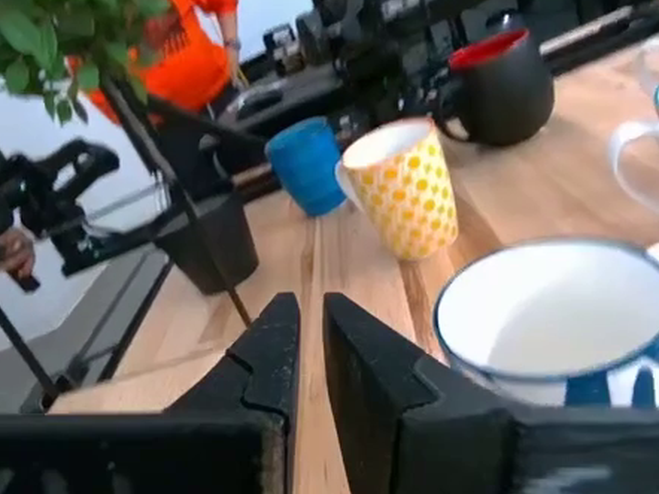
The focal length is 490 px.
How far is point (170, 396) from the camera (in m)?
0.36
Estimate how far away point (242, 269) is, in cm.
55.7
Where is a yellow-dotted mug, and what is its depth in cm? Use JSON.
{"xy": [394, 181], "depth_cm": 39.9}
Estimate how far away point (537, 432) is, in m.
0.04
